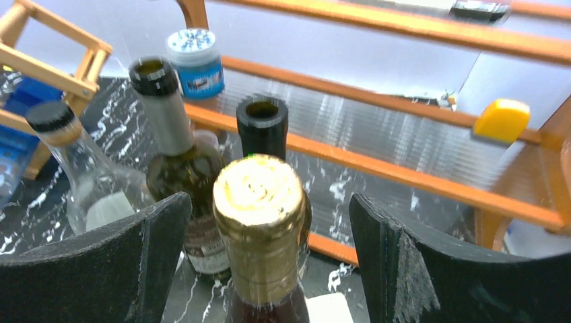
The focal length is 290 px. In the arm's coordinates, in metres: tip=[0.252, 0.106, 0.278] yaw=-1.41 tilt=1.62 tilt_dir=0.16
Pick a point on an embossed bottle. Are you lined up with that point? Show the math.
Embossed bottle: pixel (262, 112)
Going straight down, the gripper lands at: (275, 279)
Error right in the image ~ -0.005 m
Error up in the image ~ 0.051 m
Image right, in the arm's axes = (cos(yaw), sin(yaw)) = (cos(-1.41), sin(-1.41)) = (0.160, -0.987)
Image up, in the arm's axes = (-sin(yaw), cos(yaw)) = (0.987, 0.160)
Move = error right * image right + error up * image up = -0.005 * (0.160, -0.987) + 0.051 * (0.987, 0.160) = (0.050, 0.013) m
New position = tip + move = (0.252, 0.106) + (0.050, 0.013) = (0.302, 0.119) m
Distance to move = sqrt(0.050**2 + 0.013**2) = 0.052 m
Lined up (within 0.02 m)? 0.052 >= 0.02, so no
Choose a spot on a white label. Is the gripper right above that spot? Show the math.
White label: pixel (112, 208)
Going straight down, the gripper lands at: (275, 279)
Error right in the image ~ -0.157 m
Error up in the image ~ 0.071 m
Image right, in the arm's axes = (cos(yaw), sin(yaw)) = (cos(-1.41), sin(-1.41)) = (0.160, -0.987)
Image up, in the arm's axes = (-sin(yaw), cos(yaw)) = (0.987, 0.160)
Move = error right * image right + error up * image up = -0.157 * (0.160, -0.987) + 0.071 * (0.987, 0.160) = (0.045, 0.166) m
New position = tip + move = (0.252, 0.106) + (0.045, 0.166) = (0.297, 0.272) m
Distance to move = sqrt(0.045**2 + 0.166**2) = 0.172 m
Lined up (within 0.02 m)? 0.172 >= 0.02, so no
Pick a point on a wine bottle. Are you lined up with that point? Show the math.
Wine bottle: pixel (187, 165)
Going straight down, the gripper lands at: (275, 279)
Error right in the image ~ -0.072 m
Error up in the image ~ 0.076 m
Image right, in the arm's axes = (cos(yaw), sin(yaw)) = (cos(-1.41), sin(-1.41)) = (0.160, -0.987)
Image up, in the arm's axes = (-sin(yaw), cos(yaw)) = (0.987, 0.160)
Move = error right * image right + error up * image up = -0.072 * (0.160, -0.987) + 0.076 * (0.987, 0.160) = (0.063, 0.083) m
New position = tip + move = (0.252, 0.106) + (0.063, 0.083) = (0.315, 0.189) m
Distance to move = sqrt(0.063**2 + 0.083**2) = 0.104 m
Lined up (within 0.02 m)? 0.104 >= 0.02, so no
